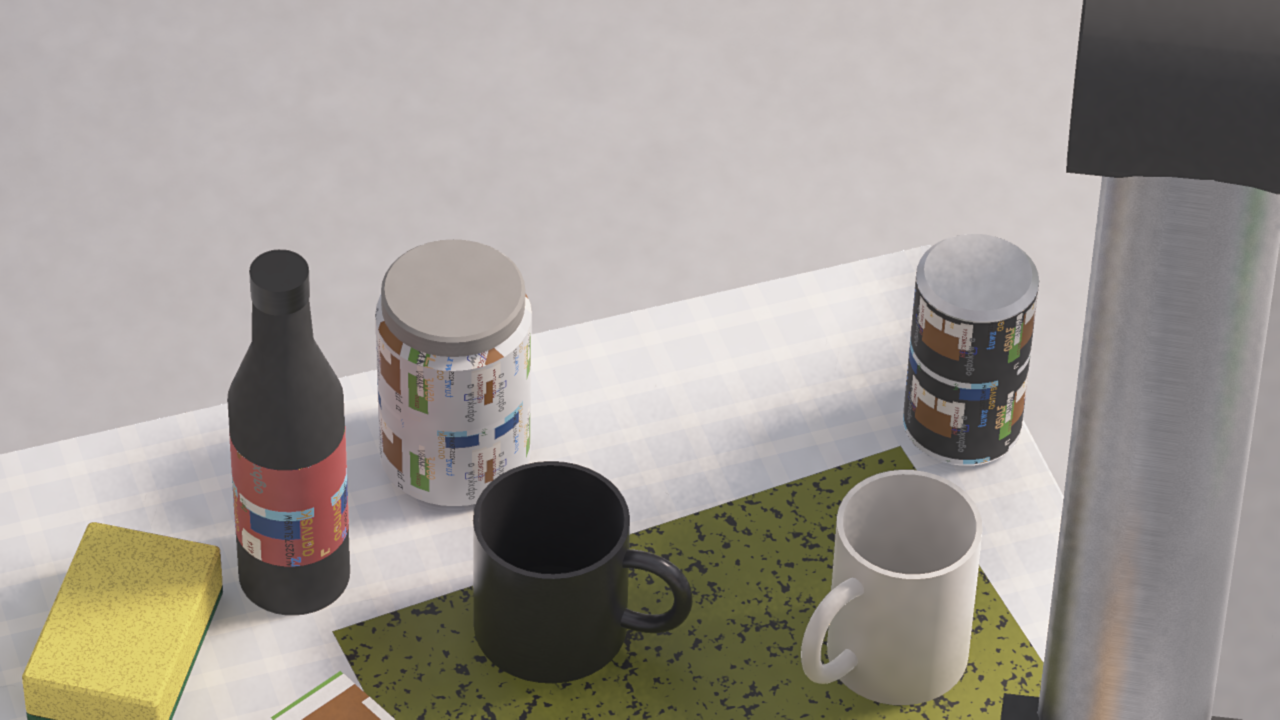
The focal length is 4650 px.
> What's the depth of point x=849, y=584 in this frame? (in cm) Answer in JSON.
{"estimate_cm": 238}
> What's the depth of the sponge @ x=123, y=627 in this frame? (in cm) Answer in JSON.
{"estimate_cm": 242}
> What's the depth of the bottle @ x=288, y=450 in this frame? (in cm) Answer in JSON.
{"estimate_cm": 238}
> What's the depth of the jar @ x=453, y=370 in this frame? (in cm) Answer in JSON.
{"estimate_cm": 244}
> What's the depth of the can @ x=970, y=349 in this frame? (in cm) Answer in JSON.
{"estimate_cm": 248}
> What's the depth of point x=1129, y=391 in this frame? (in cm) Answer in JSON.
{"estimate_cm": 210}
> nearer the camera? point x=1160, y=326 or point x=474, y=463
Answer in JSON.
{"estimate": "point x=1160, y=326"}
